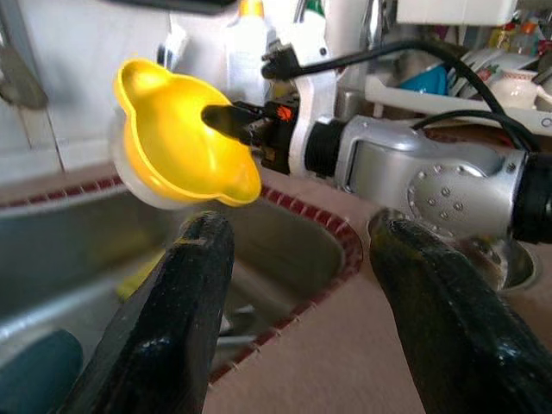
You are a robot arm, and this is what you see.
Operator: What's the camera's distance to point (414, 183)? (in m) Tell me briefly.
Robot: From where the picture was taken, point (414, 183) is about 0.229 m away.
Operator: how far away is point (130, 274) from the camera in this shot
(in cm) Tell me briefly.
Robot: The range from the camera to point (130, 274) is 49.2 cm.
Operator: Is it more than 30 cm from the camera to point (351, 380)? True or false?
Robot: False
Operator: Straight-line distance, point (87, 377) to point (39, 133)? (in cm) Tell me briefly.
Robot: Point (39, 133) lies at a distance from point (87, 377) of about 48.6 cm.
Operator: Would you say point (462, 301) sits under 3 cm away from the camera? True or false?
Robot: False
